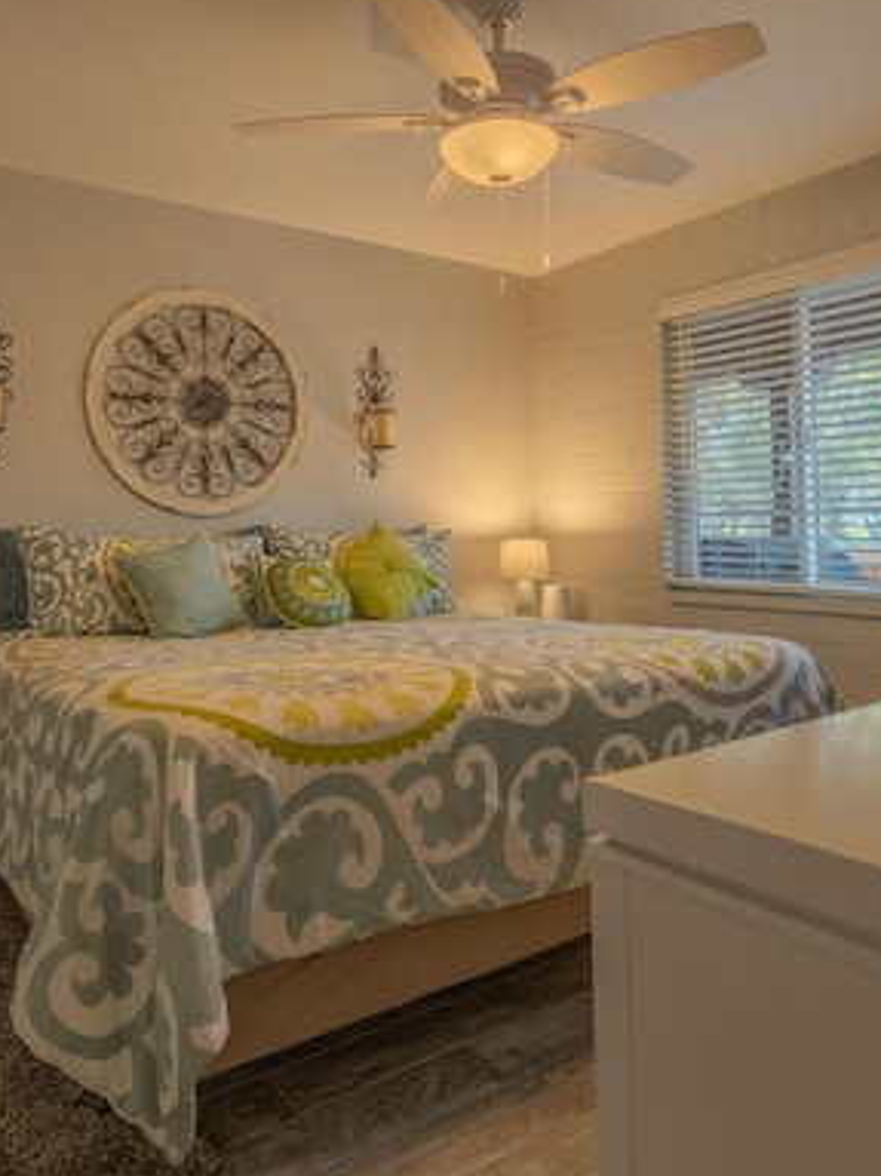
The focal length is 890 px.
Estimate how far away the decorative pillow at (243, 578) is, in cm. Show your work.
Opposite edges: (235, 533), (264, 625)
True size ≈ 35.7 cm
Size in the image = √((264 - 235)² + (625 - 533)²) = 96 px
Distance = focal length · true size / size in the image = 890 · 35.7 / 96 = 331.0 cm
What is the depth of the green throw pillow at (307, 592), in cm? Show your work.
Opposite edges: (264, 593), (349, 593)
True size ≈ 30.6 cm
Size in the image = 349 - 264 = 85 px
Distance = focal length · true size / size in the image = 890 · 30.6 / 85 = 320.4 cm
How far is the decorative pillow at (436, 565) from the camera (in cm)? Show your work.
Opposite edges: (425, 526), (441, 615)
True size ≈ 37.5 cm
Size in the image = √((441 - 425)² + (615 - 526)²) = 90 px
Distance = focal length · true size / size in the image = 890 · 37.5 / 90 = 370.8 cm
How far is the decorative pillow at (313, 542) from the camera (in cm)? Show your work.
Opposite edges: (260, 530), (354, 538)
True size ≈ 37.1 cm
Size in the image = √((354 - 260)² + (538 - 530)²) = 94 px
Distance = focal length · true size / size in the image = 890 · 37.1 / 94 = 351.3 cm
